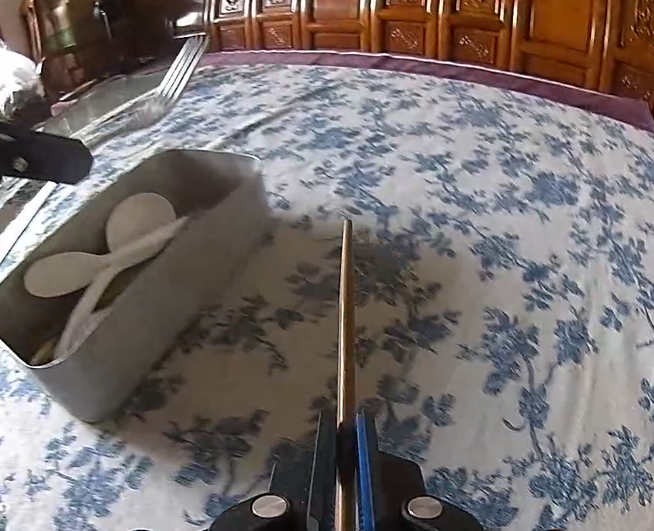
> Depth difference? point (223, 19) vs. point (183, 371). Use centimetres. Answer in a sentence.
From the camera, point (223, 19) is more distant than point (183, 371) by 123.5 centimetres.
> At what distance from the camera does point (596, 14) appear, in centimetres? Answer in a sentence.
The z-distance from the camera to point (596, 14) is 83.6 centimetres.
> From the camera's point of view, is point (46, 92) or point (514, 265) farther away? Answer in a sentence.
Of point (514, 265) and point (46, 92), the one farther from the camera is point (46, 92).
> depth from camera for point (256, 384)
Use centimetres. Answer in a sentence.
The camera sees point (256, 384) at a depth of 21.6 centimetres.
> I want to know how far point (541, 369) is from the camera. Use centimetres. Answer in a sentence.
The distance from the camera to point (541, 369) is 20.4 centimetres.
